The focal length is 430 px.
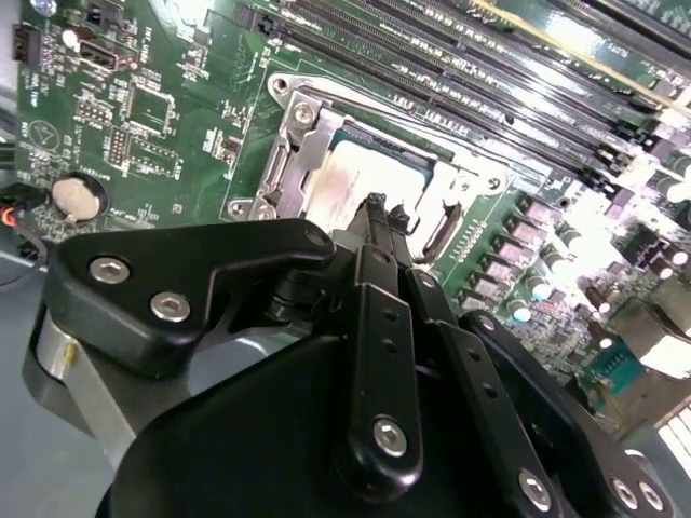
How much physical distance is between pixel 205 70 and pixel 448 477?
0.514 feet

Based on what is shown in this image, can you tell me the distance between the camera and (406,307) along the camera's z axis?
0.099 meters

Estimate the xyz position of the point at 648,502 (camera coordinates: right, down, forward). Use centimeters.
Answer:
(5.5, 4.5, 7.7)

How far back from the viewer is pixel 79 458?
0.176 meters

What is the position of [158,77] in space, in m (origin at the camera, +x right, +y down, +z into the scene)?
(-0.071, -0.069, 0.163)

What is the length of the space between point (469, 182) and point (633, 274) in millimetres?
94

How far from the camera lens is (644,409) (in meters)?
0.201

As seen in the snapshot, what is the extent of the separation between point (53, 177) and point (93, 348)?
15.3 centimetres

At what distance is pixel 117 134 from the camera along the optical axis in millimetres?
175

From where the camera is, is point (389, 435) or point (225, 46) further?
point (225, 46)

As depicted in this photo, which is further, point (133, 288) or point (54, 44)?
point (54, 44)

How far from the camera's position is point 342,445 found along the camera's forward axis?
6.1cm

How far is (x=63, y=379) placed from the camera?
0.074 meters

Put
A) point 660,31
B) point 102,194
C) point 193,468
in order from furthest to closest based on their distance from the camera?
point 102,194, point 660,31, point 193,468

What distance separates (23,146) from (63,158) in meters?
0.017

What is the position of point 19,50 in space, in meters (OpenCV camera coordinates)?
(-0.120, -0.076, 0.156)

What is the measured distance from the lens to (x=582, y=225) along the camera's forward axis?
0.605ft

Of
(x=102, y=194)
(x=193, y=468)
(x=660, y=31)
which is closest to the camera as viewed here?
(x=193, y=468)

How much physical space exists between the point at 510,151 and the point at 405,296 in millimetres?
88

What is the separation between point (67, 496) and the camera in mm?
171

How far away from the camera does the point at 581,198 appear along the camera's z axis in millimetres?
179

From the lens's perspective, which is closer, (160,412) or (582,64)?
(160,412)

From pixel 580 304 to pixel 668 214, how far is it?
2.12 inches
